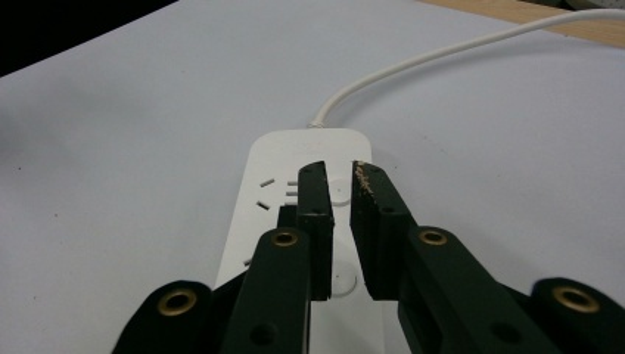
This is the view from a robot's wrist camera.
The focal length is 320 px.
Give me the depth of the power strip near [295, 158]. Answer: 0.168 m
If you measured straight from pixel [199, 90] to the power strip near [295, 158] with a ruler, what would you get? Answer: 0.149 m
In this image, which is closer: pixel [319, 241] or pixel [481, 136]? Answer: pixel [319, 241]
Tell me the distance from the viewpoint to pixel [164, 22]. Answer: 0.370 m
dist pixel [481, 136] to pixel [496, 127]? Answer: 0.014 m
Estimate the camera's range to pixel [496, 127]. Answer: 0.207 m
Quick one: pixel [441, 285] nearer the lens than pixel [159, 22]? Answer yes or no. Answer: yes
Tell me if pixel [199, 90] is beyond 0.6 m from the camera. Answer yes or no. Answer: no
